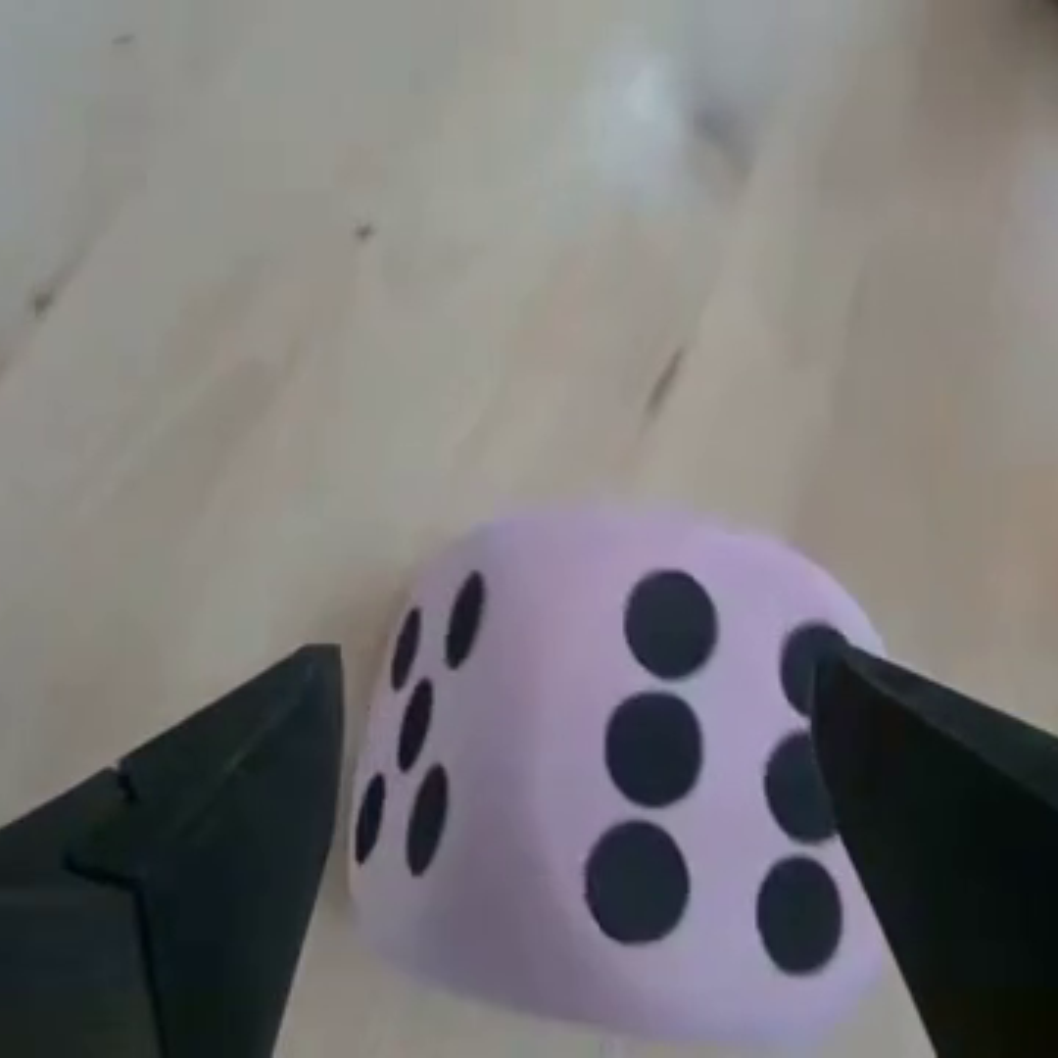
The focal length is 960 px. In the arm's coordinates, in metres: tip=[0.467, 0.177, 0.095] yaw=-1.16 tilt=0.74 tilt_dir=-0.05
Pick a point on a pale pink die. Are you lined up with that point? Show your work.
Pale pink die: pixel (636, 765)
Going straight down, the gripper lands at: (427, 729)
Error right in the image ≈ 0.023 m
Error up in the image ≈ -0.007 m
Image right, in the arm's axes = (cos(yaw), sin(yaw)) = (cos(-1.16), sin(-1.16)) = (0.399, -0.917)
Image up, in the arm's axes = (-sin(yaw), cos(yaw)) = (0.917, 0.399)
Move = error right * image right + error up * image up = 0.023 * (0.399, -0.917) + (-0.007) * (0.917, 0.399) = (0.003, -0.024) m
Target = tip + move = (0.467, 0.177) + (0.003, -0.024) = (0.470, 0.153) m
Distance to move = sqrt(0.003^2 + (-0.024)^2) = 0.024 m
Lined up (within 0.02 m)? 0.024 >= 0.02, so no
